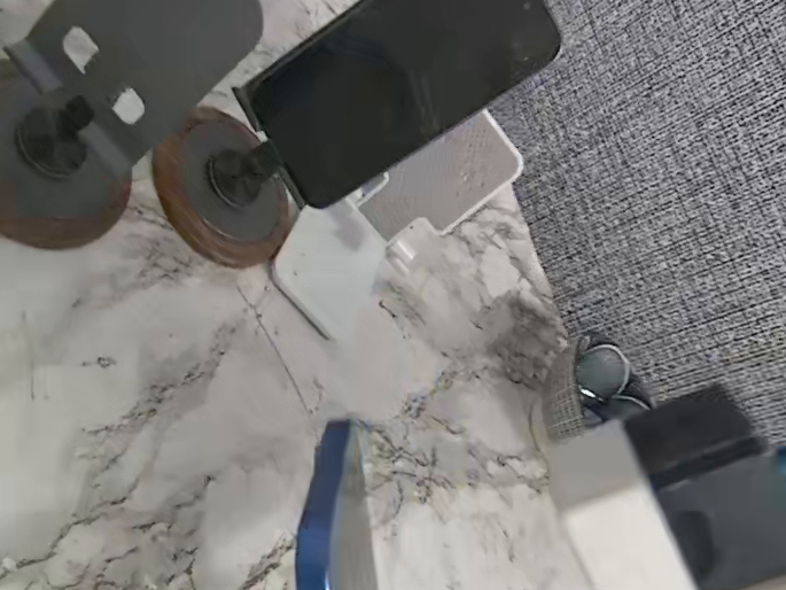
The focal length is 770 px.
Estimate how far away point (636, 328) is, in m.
0.70
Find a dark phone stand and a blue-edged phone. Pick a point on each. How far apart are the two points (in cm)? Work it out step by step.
Dark phone stand: at (154, 18), depth ≈ 30.2 cm
Blue-edged phone: at (337, 577), depth ≈ 17.6 cm
Difference across the image ≈ 16.5 cm
Depth difference = 30.2 − 17.6 = 12.6 cm
Distance = √(difference across the image² + depth difference²) = √(16.5² + 12.6²) = 20.8 cm
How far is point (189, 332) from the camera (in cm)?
39.7
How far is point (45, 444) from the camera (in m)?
0.32
